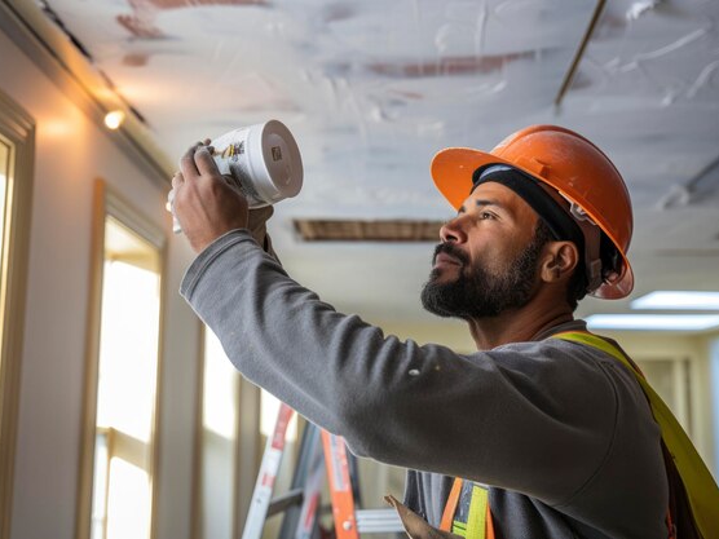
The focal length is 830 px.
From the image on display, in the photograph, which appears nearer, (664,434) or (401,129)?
(664,434)

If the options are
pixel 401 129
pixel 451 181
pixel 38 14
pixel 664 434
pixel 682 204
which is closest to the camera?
pixel 664 434

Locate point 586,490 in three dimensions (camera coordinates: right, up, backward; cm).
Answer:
(26, -25, -94)

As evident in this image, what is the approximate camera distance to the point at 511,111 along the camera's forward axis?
3.11m

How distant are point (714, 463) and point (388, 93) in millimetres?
9282

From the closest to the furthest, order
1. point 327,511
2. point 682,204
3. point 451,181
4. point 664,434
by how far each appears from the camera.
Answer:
point 664,434, point 451,181, point 682,204, point 327,511

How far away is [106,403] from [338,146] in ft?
5.03

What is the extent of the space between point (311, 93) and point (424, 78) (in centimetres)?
42

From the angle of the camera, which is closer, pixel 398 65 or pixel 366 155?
pixel 398 65

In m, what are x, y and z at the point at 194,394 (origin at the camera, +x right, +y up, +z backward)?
(-0.93, -0.71, -4.70)

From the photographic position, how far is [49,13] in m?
2.36

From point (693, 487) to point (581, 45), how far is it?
1.75 m

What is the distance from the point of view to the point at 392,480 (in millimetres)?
9525

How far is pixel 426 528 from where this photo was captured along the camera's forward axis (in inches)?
42.3

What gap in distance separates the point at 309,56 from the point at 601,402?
1936mm

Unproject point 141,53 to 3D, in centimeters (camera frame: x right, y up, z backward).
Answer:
(-68, 68, -262)

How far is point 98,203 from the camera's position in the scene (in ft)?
10.2

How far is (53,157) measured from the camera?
269cm

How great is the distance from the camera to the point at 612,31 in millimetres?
2410

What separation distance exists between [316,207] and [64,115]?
1948mm

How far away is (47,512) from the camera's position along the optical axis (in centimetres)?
263

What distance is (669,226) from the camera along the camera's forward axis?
4.84m

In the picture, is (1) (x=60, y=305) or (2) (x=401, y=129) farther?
(2) (x=401, y=129)
